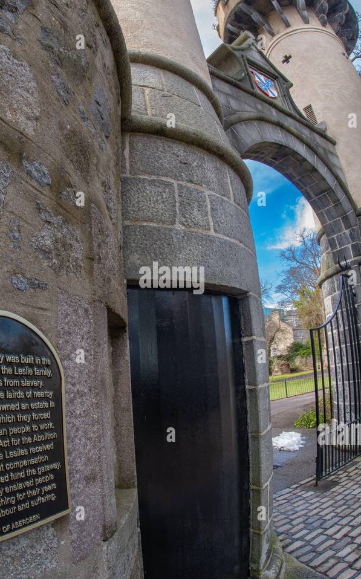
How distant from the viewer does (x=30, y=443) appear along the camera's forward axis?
4.69ft

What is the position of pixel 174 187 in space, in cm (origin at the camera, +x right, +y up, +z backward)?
(-5, 80, -311)

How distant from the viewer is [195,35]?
16.2ft

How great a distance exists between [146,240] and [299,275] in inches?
897

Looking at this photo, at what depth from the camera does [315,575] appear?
322cm

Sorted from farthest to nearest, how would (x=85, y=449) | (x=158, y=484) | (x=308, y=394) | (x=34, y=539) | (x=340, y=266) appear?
(x=308, y=394) > (x=340, y=266) > (x=158, y=484) > (x=85, y=449) > (x=34, y=539)

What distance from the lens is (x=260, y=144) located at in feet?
21.1

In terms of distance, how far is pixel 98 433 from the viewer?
1824 millimetres

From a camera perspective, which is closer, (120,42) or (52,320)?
(52,320)

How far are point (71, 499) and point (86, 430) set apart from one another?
0.28m

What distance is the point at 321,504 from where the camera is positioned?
4883mm

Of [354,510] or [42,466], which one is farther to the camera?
[354,510]

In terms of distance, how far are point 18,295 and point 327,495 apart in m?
5.27

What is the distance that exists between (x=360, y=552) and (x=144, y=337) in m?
2.97

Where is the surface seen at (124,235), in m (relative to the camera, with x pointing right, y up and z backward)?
(-0.41, 0.39, -2.83)

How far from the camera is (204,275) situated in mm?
3060

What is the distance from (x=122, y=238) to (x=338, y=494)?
4662mm

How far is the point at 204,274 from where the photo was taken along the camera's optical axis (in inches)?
120

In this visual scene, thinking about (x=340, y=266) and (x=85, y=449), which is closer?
(x=85, y=449)

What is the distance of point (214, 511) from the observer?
9.69 feet

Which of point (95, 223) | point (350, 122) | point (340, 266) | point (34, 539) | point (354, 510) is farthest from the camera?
point (350, 122)

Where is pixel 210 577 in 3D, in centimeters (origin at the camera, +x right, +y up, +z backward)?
(23, -218, -285)

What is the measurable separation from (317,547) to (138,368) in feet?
9.00
